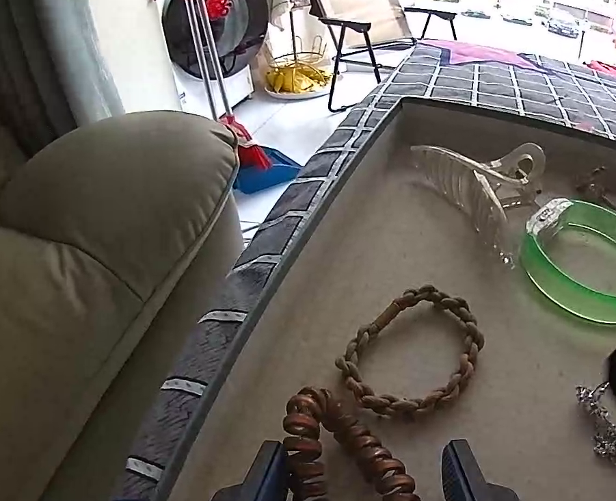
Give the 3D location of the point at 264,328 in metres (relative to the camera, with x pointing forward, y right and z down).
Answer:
(0.147, -0.015, 0.027)

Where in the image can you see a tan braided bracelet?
(411,351)

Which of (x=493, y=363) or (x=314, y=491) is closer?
(x=314, y=491)

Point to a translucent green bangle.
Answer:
[593, 272]

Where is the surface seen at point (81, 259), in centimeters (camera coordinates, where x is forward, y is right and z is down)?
(39.4, -23.4, -0.3)

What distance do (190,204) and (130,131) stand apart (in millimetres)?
169

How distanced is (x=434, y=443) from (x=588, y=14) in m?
2.31

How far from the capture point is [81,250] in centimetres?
40.3

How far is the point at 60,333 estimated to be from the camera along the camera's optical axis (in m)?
0.35

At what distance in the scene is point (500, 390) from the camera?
0.448 ft

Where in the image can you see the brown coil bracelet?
[350, 483]

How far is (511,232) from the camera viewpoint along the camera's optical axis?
0.654 feet

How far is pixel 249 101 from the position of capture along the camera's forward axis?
6.499ft

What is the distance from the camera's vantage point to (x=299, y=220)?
0.787 ft

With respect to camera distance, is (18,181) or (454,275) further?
(18,181)

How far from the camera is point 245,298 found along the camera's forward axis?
20.0 centimetres

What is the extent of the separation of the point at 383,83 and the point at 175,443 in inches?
15.04

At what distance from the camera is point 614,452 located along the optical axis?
0.11 meters

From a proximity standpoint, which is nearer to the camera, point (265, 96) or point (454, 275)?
point (454, 275)

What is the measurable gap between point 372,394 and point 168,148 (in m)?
0.42
